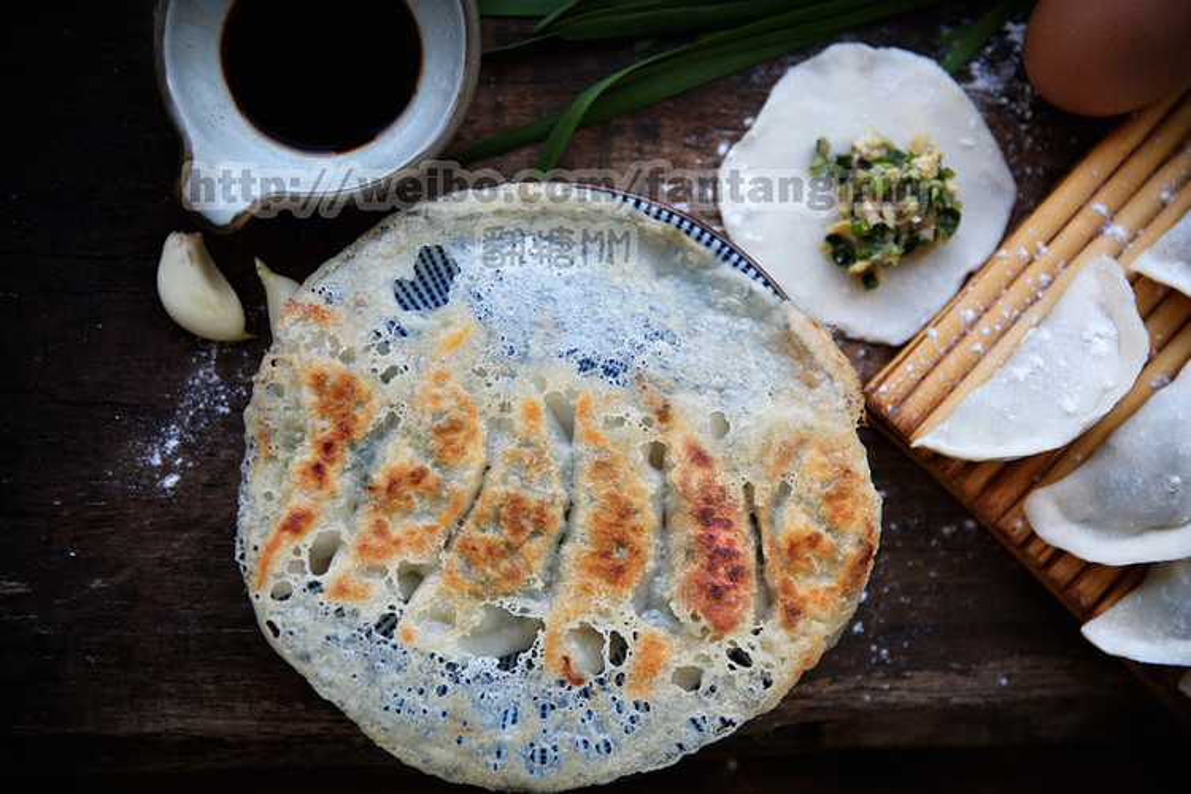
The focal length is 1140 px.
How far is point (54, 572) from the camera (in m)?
0.35
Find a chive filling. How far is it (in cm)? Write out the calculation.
Location: (886, 202)
Endpoints: (851, 273), (918, 135)
Size in the image = sqrt((918 - 851)^2 + (273 - 135)^2) = 153 px
Actual size: about 4.6 cm
Distance from the camera = focal length * actual size / size in the image = 1140 * 4.6 / 153 = 34.3 cm
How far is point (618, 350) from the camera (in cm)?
30.9
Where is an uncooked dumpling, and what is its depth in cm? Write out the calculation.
Location: (809, 202)
Endpoints: (850, 43), (869, 339)
Size in the image = sqrt((869 - 850)^2 + (339 - 43)^2) = 297 px
Actual size: about 9.2 cm
Distance from the camera = focal length * actual size / size in the image = 1140 * 9.2 / 297 = 35.3 cm
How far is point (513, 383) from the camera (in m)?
0.31
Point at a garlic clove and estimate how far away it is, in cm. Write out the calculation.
Location: (199, 291)
Endpoints: (165, 238), (229, 340)
Size in the image = sqrt((229 - 165)^2 + (340 - 238)^2) = 120 px
Actual size: about 3.5 cm
Distance from the camera = focal length * actual size / size in the image = 1140 * 3.5 / 120 = 33.2 cm
